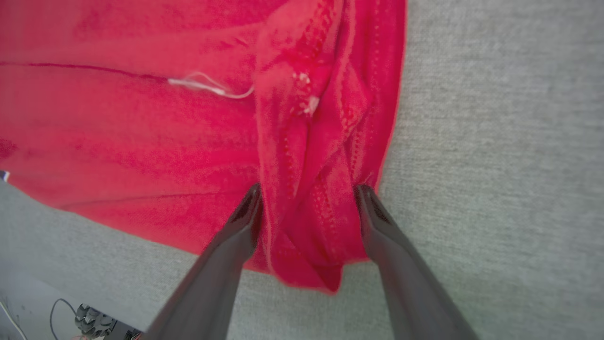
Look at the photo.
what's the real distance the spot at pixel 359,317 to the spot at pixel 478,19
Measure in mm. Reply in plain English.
From the spot at pixel 359,317 to the spot at pixel 478,19 it is 123 millimetres.

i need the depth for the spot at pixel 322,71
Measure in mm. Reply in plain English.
Measured from the camera, the spot at pixel 322,71 is 79 millimetres away.

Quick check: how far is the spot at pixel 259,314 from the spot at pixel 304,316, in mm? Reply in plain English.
Measured point to point, the spot at pixel 259,314 and the spot at pixel 304,316 are 26 millimetres apart.

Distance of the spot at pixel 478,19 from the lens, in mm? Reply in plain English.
The range from the camera to the spot at pixel 478,19 is 70 millimetres.

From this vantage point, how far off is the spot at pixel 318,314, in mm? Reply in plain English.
Relative to the camera, the spot at pixel 318,314 sits at a depth of 111 millimetres.

